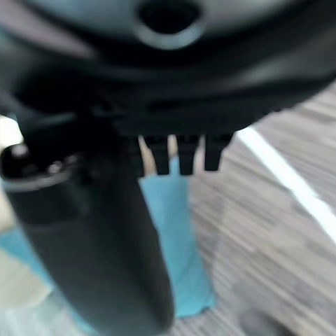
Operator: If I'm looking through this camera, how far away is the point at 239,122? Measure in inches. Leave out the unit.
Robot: 2.6
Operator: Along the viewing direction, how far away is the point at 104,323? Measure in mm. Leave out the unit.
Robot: 92
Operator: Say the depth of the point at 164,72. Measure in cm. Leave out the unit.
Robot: 5.0
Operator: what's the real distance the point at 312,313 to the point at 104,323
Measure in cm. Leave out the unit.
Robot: 51.4
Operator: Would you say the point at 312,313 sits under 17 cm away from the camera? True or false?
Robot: False
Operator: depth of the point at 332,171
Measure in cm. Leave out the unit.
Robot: 51.0
